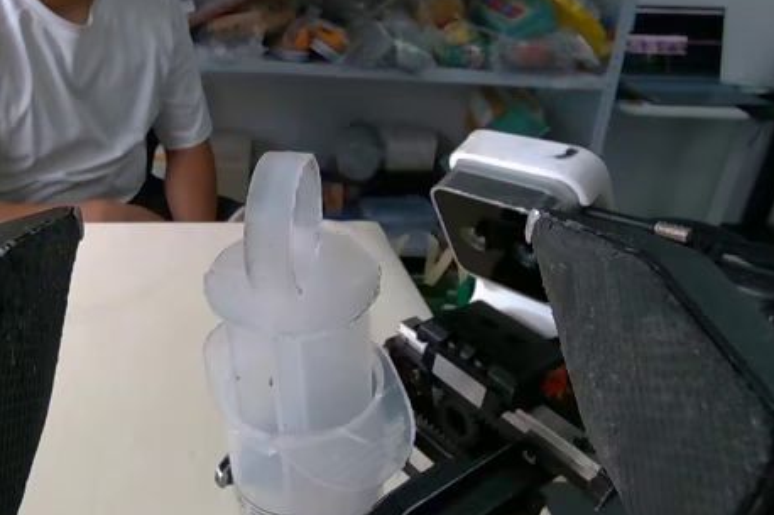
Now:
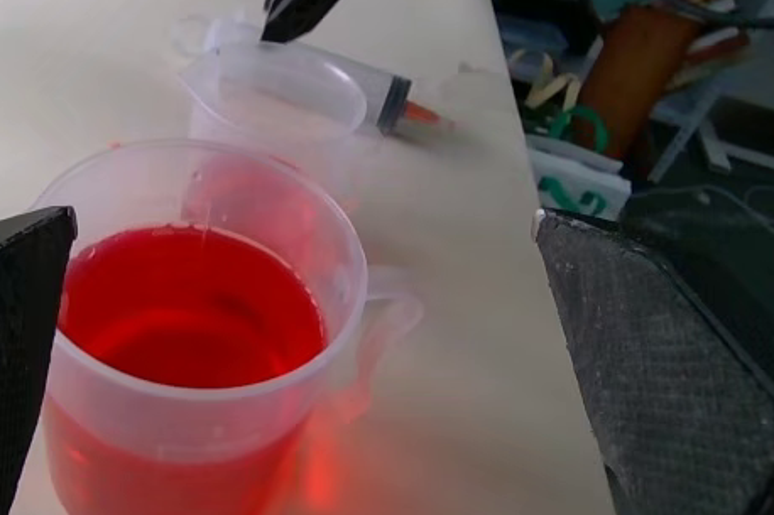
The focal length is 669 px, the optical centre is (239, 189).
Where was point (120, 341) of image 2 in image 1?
out of view
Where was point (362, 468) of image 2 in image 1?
out of view
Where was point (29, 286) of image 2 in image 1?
on the gripper
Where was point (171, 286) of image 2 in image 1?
out of view
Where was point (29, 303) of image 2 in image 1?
on the gripper
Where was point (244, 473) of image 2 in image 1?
out of view
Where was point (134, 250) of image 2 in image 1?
out of view
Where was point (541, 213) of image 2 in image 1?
on the gripper
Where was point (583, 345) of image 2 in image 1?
on the gripper
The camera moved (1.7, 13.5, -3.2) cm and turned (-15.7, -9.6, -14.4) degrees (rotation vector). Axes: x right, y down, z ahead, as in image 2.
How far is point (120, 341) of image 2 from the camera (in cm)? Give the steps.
In image 1: out of view, so can't triangulate
Estimated depth ≈ 23.1 cm
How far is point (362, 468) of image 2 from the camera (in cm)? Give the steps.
In image 1: out of view, so can't triangulate
Estimated depth ≈ 25.4 cm
